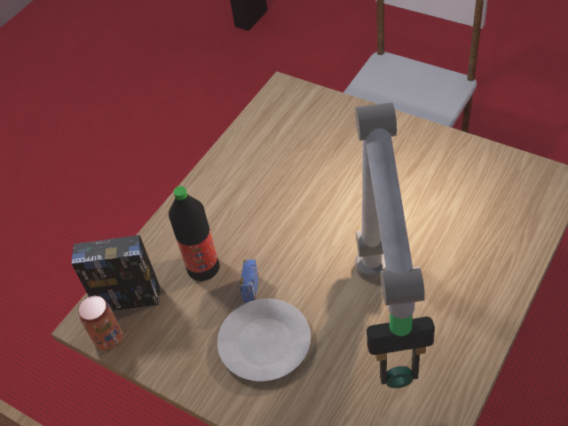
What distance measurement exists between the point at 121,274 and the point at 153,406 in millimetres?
994

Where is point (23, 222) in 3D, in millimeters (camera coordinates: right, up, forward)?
(-1119, -40, 3323)

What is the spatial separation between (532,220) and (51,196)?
216.0 cm

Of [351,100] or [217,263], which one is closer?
[217,263]

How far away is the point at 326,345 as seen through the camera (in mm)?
1869

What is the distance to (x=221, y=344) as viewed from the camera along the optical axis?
187.9 cm

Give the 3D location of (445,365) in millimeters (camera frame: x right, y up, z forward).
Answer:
(376, -355, 1806)

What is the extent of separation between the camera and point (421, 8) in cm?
283.0

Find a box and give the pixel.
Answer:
(248, 280)

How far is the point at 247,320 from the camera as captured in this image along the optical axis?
1927 mm

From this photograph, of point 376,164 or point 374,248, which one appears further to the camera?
point 374,248

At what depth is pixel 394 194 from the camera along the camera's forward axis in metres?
1.445

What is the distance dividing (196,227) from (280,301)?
28.4 centimetres

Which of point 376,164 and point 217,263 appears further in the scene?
point 217,263

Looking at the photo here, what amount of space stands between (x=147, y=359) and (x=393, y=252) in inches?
30.12

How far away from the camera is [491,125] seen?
3418mm

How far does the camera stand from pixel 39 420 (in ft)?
8.939

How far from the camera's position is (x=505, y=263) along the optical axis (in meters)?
1.969
